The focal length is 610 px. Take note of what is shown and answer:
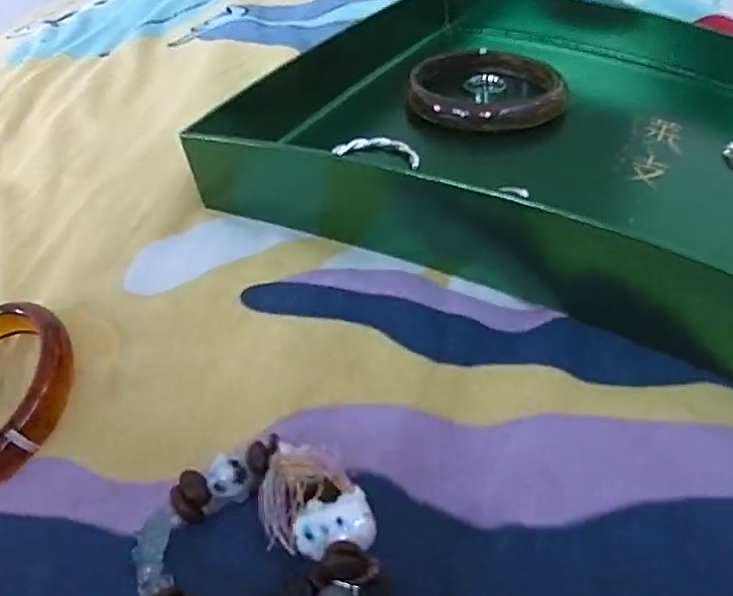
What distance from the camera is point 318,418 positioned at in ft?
0.486

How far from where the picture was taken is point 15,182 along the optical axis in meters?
0.297

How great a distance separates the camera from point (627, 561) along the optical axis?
116mm

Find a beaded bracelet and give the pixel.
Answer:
[266, 551]

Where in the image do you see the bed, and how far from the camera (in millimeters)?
(545, 591), 114 millimeters

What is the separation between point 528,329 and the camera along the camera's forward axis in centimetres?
16.8

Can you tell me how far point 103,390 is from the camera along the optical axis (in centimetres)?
17.3

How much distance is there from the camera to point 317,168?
19.1cm

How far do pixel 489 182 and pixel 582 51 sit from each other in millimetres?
159

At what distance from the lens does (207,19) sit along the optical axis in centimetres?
46.0

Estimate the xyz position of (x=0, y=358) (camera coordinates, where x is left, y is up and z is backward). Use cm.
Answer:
(13.6, -1.6, -19.8)

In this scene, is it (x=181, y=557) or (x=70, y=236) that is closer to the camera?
(x=181, y=557)

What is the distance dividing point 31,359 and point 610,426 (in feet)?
0.614

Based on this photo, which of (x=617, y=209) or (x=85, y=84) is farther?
(x=85, y=84)

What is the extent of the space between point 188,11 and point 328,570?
0.532 meters

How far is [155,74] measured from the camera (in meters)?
0.373

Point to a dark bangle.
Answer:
[487,94]

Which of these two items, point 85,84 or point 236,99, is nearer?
point 236,99

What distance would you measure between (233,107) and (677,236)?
0.171 metres

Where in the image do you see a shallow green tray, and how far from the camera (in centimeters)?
(545, 230), 15.9 centimeters

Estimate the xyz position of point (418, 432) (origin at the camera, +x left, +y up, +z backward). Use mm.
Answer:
(-13, -32, -144)
